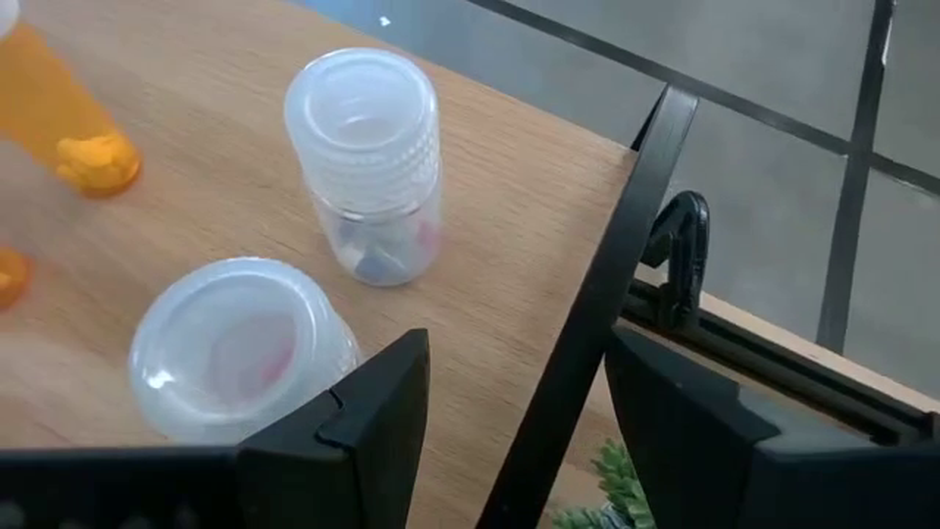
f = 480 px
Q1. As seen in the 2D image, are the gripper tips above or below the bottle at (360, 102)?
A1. below

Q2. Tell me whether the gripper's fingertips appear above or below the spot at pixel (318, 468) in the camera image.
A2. above

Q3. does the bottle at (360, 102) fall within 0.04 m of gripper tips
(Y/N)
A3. N

